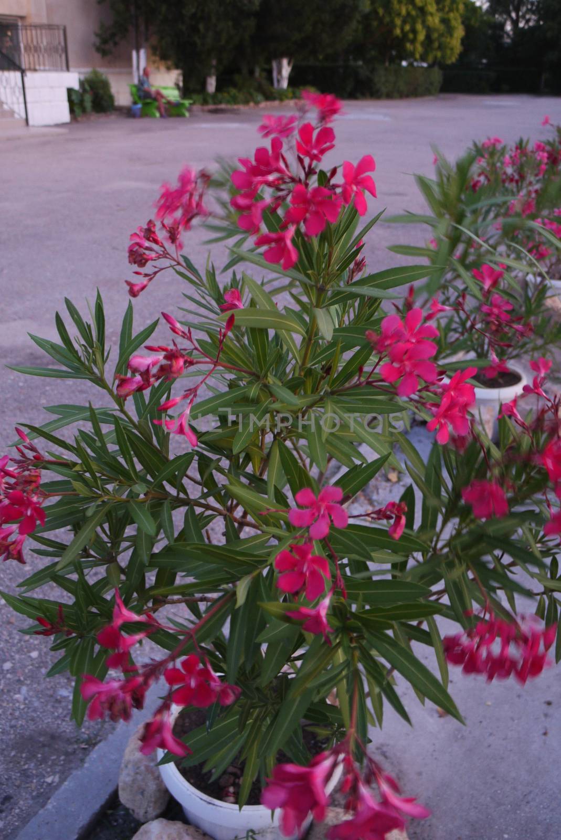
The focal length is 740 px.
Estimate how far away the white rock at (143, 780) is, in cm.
156.8
